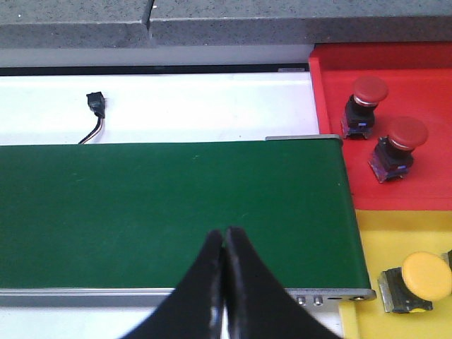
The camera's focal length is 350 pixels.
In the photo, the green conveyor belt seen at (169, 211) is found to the left of the gripper.
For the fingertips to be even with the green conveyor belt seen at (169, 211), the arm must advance 19 centimetres.
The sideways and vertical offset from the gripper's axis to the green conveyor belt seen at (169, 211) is 5 centimetres to the left and 9 centimetres down.
